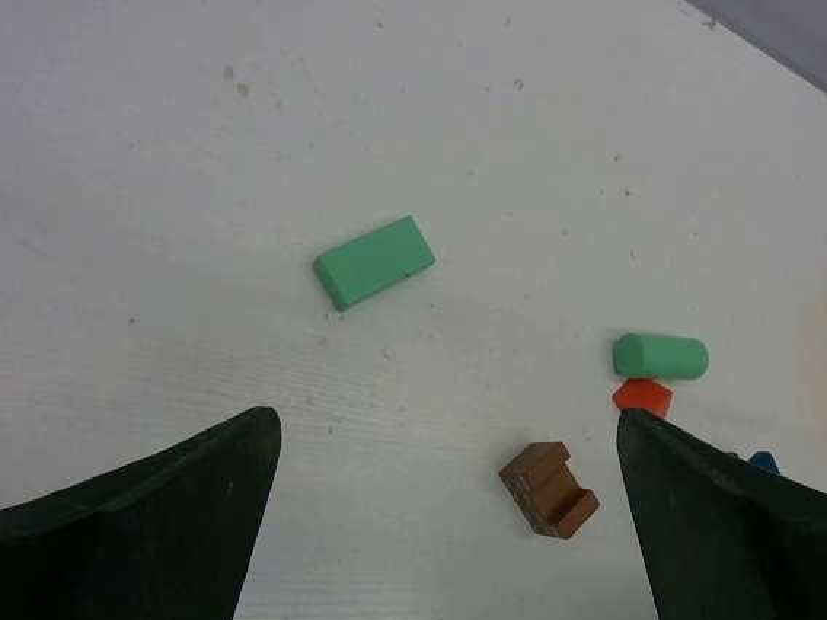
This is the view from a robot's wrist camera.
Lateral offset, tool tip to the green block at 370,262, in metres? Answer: Roughly 0.045 m left for the green block at 370,262.
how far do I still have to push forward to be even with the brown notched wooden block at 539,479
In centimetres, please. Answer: The brown notched wooden block at 539,479: 7.2 cm.
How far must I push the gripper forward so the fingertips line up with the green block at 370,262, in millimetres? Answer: About 152 mm, forward only.
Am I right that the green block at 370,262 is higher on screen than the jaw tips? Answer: Yes.
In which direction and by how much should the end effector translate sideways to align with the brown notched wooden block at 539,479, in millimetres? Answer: My estimate is 43 mm right.
